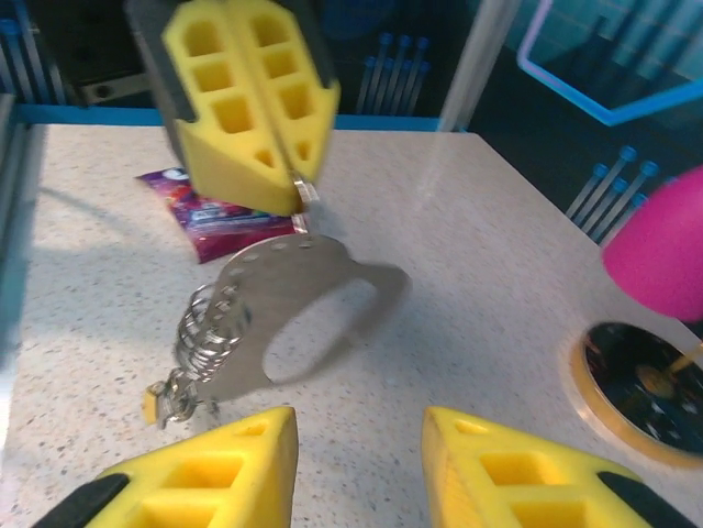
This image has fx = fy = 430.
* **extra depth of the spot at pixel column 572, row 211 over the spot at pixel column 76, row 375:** 0.349 metres.
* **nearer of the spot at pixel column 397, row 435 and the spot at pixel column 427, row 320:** The spot at pixel column 397, row 435.
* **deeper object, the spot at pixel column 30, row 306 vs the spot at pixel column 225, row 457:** The spot at pixel column 30, row 306.
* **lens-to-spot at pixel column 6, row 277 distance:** 0.372 metres.
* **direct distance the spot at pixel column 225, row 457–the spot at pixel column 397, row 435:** 0.298 metres.
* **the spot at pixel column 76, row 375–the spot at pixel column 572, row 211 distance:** 0.675 metres.
